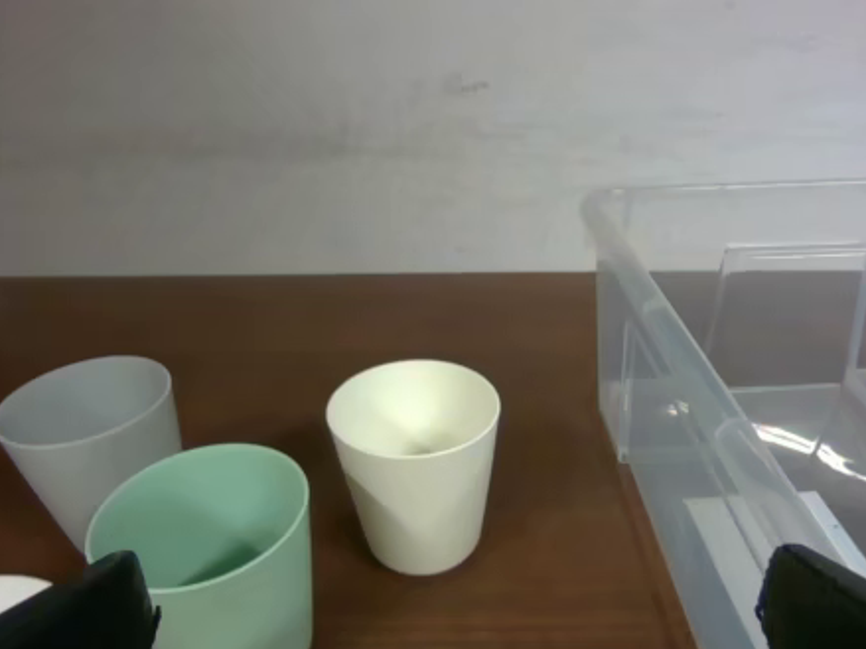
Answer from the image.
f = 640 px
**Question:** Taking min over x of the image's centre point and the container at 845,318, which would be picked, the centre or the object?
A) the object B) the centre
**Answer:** B

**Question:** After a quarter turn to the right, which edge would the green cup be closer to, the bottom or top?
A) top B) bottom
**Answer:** A

